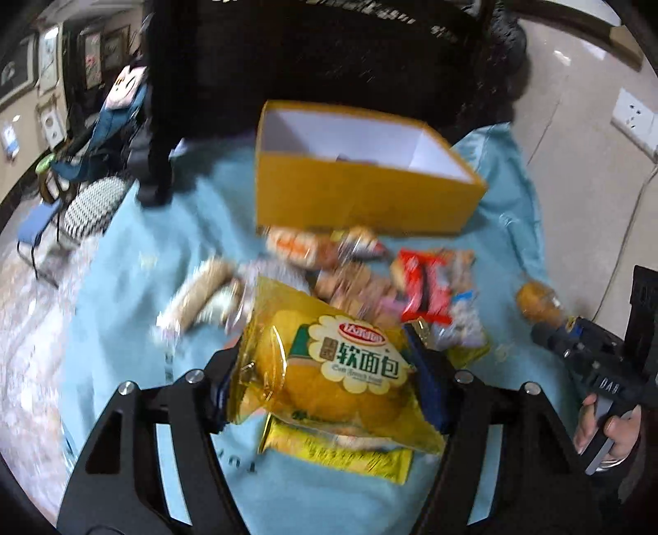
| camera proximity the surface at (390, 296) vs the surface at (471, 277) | The surface at (390, 296). |
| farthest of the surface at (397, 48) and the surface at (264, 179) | The surface at (397, 48). |
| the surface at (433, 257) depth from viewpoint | 268 mm. |
